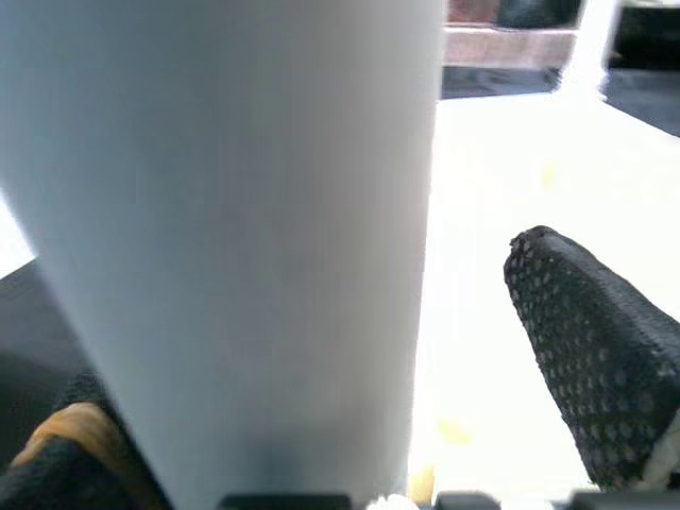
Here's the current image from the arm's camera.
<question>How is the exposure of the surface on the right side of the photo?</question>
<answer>Overexposed, nearly pure white</answer>
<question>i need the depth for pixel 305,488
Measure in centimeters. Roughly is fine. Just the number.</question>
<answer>7</answer>
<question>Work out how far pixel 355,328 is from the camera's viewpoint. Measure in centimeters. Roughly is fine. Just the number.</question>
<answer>6</answer>
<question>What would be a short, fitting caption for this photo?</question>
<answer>Pale object close to a gripper camera</answer>
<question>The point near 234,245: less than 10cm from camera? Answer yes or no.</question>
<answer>Yes</answer>
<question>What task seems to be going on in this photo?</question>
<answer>A gripper seems to be grasping or handling a large, smooth pale object.</answer>
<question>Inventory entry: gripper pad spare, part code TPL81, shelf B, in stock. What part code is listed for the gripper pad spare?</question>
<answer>TPL81</answer>
